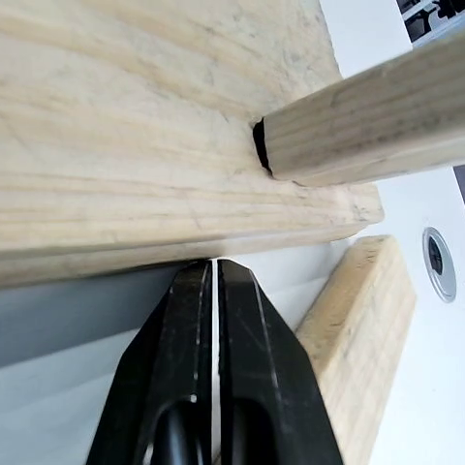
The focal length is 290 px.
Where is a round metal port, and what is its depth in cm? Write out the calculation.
Pixel: (439, 262)
Edges: (430, 228), (448, 301)
Span in the image = sqrt((448 - 430)**2 + (301 - 228)**2) = 75 px
Physical span ~ 5.7 cm
Depth = focal length * physical span / span in the image = 290 * 5.7 / 75 = 22.0 cm
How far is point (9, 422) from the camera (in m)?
0.062
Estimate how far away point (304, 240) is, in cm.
12.3
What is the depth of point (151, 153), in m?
0.065
